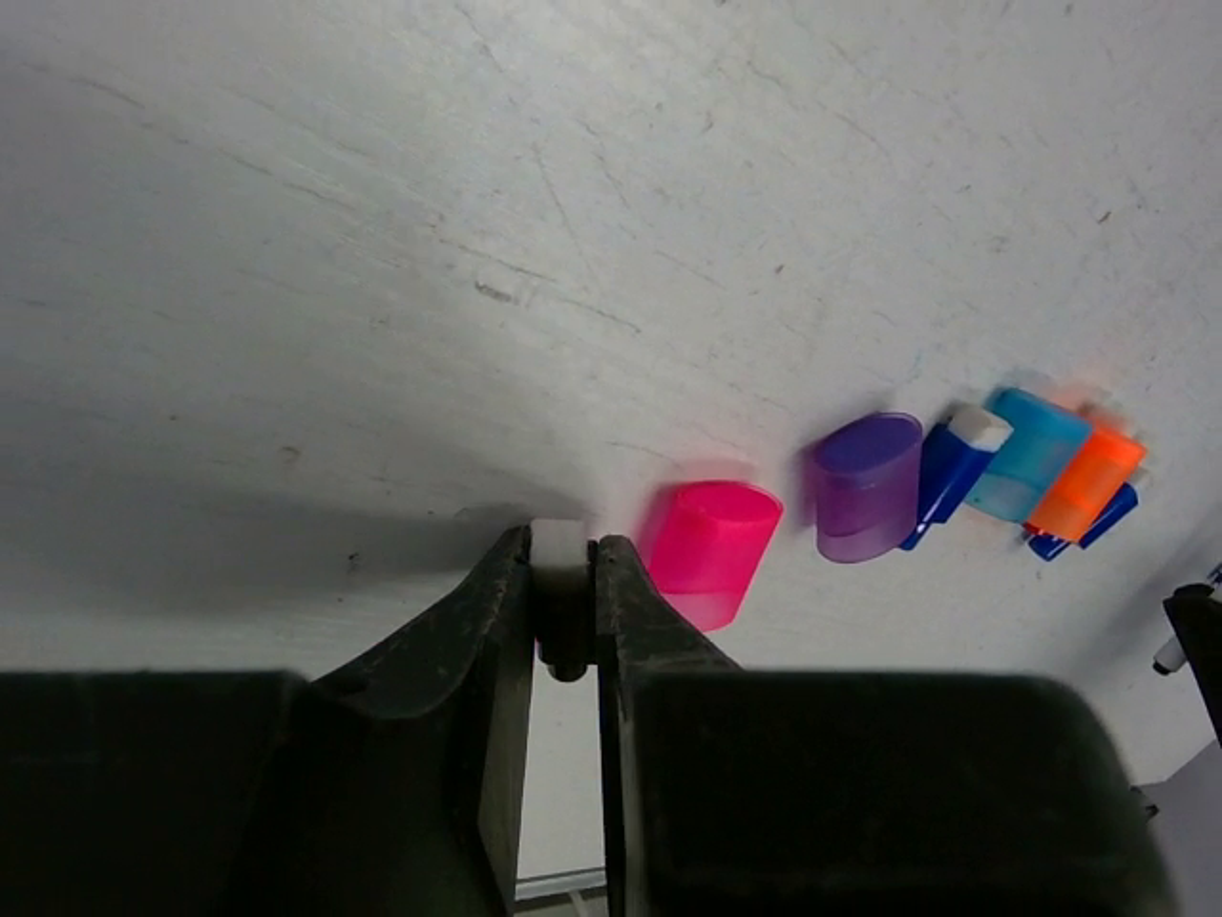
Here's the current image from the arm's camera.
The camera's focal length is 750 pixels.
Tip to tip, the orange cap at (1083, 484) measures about 31 millimetres.
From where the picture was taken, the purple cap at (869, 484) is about 164 millimetres away.
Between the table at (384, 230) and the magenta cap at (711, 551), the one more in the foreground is the table.
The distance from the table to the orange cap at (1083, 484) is 190 millimetres.
